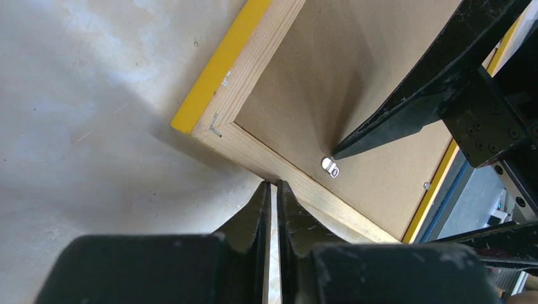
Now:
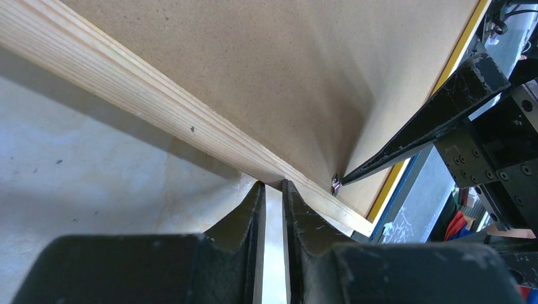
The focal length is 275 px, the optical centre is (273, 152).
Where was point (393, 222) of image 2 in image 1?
hidden
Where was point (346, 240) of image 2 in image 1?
on the gripper
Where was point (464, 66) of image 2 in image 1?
moved
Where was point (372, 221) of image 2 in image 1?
hidden
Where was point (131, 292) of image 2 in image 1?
on the gripper
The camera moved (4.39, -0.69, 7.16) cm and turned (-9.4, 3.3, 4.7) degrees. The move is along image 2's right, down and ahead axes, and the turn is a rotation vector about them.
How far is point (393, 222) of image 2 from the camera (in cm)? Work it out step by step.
Match in image 1: hidden, so can't triangulate
Depth by eye ≈ 41.4 cm
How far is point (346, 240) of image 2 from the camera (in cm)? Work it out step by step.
Match in image 1: it moves with the camera, so can't triangulate
Depth by eye ≈ 7.2 cm
